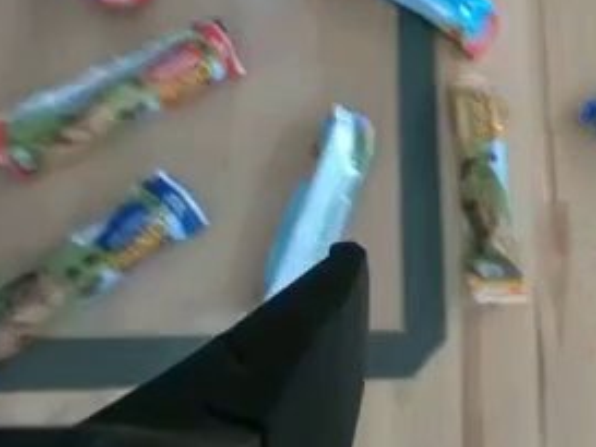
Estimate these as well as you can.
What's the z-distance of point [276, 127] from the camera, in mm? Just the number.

409

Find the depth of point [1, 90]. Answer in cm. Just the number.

41.0

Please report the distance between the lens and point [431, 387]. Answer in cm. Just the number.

38.2

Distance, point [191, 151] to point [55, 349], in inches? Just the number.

4.7

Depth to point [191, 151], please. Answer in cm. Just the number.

40.5

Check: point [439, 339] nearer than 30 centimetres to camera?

Nope

